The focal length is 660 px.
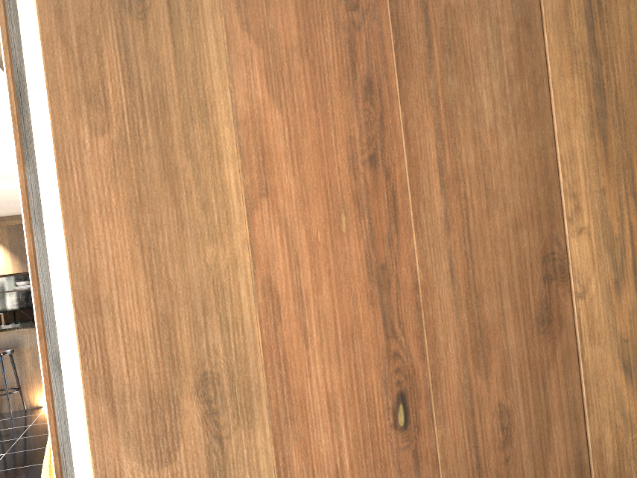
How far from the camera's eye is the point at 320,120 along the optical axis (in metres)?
1.17

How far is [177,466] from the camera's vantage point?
1094 mm

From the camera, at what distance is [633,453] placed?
4.21 ft

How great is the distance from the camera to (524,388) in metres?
1.24

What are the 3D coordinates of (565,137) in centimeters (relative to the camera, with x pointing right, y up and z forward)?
(47, 19, 128)

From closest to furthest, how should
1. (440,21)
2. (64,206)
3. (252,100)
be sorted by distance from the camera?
1. (64,206)
2. (252,100)
3. (440,21)

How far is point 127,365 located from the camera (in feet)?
3.55

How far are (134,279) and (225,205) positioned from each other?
20cm

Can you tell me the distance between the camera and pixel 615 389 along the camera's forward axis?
1281mm

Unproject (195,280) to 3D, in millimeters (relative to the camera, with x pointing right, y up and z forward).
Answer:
(-209, -70, 1114)

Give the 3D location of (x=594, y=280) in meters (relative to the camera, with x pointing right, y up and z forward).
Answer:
(0.53, -0.08, 1.28)

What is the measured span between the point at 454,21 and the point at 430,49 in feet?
0.23

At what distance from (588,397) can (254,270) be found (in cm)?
69

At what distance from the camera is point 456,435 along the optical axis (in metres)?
1.21

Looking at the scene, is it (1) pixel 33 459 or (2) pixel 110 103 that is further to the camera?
(1) pixel 33 459

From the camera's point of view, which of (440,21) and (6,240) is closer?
(440,21)

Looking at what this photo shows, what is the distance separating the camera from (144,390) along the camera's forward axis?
109cm

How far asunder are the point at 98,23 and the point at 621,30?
0.97 m

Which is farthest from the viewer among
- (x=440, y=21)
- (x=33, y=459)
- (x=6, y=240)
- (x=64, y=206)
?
(x=6, y=240)

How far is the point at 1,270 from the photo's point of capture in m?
10.7

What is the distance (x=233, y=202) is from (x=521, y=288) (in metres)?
0.56

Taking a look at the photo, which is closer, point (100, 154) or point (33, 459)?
point (100, 154)

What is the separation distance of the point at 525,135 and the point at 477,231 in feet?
0.67
